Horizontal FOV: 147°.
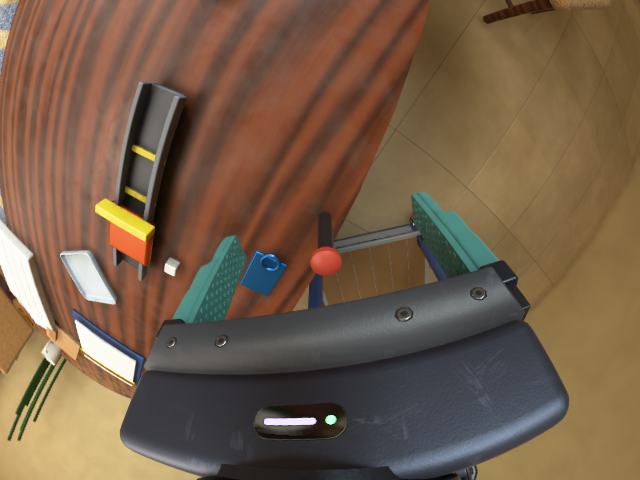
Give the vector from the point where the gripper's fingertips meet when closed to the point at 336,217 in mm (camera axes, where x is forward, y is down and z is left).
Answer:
(158, -21, -18)

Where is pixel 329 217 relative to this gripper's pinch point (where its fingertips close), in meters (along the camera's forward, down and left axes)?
(0.134, -0.019, -0.009)

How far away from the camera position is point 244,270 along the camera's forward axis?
1.125 feet

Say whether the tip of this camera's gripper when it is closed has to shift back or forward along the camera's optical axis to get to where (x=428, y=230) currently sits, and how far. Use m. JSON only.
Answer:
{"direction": "back", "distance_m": 0.034}

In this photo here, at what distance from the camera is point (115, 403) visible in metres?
1.923

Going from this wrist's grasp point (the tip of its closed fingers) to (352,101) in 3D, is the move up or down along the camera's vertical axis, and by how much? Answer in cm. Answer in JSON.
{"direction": "up", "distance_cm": 13.4}

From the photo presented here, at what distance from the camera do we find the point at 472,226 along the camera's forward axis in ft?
3.963

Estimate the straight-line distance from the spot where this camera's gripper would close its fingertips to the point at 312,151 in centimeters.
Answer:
13.7

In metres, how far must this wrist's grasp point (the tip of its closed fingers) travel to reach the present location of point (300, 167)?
0.137

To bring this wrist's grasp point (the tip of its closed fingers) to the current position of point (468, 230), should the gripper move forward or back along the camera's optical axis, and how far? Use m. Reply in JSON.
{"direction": "back", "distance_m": 0.056}

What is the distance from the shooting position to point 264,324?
0.217 ft

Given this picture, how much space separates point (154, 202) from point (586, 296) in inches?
100.49

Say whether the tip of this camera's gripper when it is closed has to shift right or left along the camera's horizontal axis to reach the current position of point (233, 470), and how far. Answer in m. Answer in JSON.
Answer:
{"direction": "left", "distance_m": 0.018}

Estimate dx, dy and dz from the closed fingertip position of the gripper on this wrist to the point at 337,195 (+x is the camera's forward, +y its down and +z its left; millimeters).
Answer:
(138, -45, -18)

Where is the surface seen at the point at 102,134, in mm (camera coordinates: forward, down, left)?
(227, -144, 296)

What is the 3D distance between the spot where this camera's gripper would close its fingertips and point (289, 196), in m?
0.144

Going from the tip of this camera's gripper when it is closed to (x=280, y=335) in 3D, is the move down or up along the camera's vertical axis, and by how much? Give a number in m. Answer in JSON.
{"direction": "down", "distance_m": 0.032}

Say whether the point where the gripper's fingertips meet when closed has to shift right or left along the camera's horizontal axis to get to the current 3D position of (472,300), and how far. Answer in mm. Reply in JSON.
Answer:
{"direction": "right", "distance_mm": 36}

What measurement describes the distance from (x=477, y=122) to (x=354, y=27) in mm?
1066

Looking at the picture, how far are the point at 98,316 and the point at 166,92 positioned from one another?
585mm
